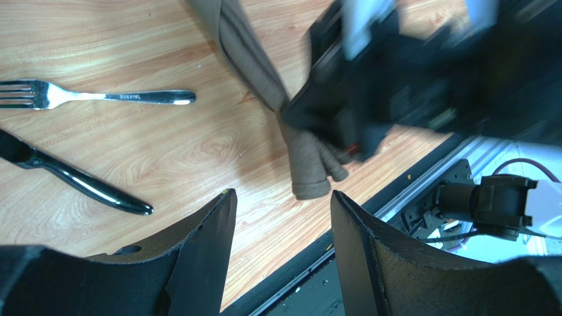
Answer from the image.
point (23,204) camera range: 23.3 cm.
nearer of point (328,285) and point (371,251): Point (371,251).
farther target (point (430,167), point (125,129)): Point (430,167).
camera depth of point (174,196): 29.1 cm.
